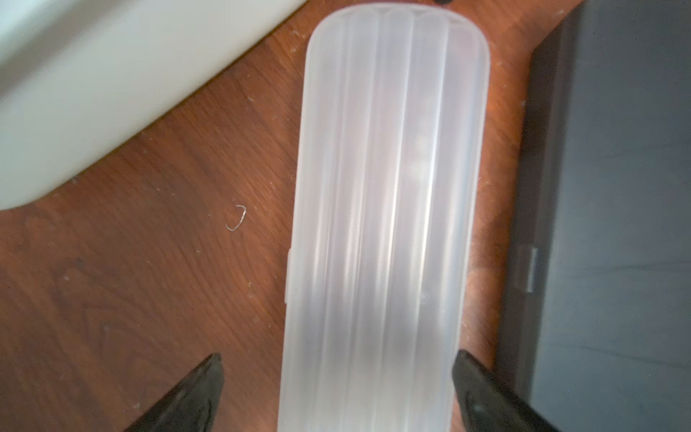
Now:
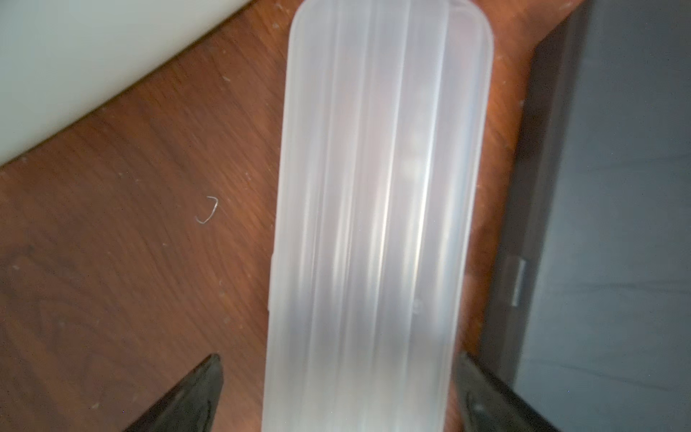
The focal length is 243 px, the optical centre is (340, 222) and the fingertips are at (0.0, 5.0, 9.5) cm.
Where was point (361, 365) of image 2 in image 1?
[372, 359]
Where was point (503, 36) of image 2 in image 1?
[501, 45]
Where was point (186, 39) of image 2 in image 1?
[218, 67]
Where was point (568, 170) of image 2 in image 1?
[571, 162]
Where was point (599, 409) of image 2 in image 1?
[621, 389]
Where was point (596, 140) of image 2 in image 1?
[596, 133]
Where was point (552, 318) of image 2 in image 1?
[568, 301]
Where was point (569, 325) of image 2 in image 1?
[585, 307]
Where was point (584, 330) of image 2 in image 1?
[599, 311]
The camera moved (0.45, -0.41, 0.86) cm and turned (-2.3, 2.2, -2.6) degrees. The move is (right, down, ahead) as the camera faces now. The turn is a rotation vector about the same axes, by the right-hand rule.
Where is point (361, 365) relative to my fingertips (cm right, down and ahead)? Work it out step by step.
Match in image 1: (372, 359)
Lens distortion: small
With the camera's turn undone = (372, 359) rotated by (2.3, -2.2, 2.6) degrees = (356, 347)
Parallax in y = 347 - 365 = -18 px
Pixels from centre = 347 - 222 = 125 px
Depth = (focal length * move down - pixels from centre * move ahead) / parallax = (243 * (-0.41) - 125 * 0.86) / (-18) = (-99.63 - 107.5) / (-18) = -207.13 / (-18) = 11.5 cm
Right of the camera ≈ 1.0 cm
Down from the camera ≈ 6.3 cm
Offset = (right, down, depth) - fingertips = (1.0, 6.3, 11.5) - (0.0, 5.0, 9.5) = (1.0, 1.3, 2.0) cm
Would the fingertips close on that exact spot? no
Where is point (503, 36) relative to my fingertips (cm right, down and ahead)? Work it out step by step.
Match in image 1: (501, 45)
Lens distortion: small
With the camera's turn undone = (501, 45) rotated by (2.3, -2.2, 2.6) degrees = (500, 42)
Parallax in y = 42 - 36 = 6 px, too small to triangulate
Depth by eye ≈ 10.2 cm
Right of the camera ≈ 6.9 cm
Down from the camera ≈ -7.3 cm
Offset = (right, down, depth) - fingertips = (6.9, -7.3, 10.2) - (0.0, 5.0, 9.5) = (6.9, -12.3, 0.7) cm
Would the fingertips close on that exact spot? no
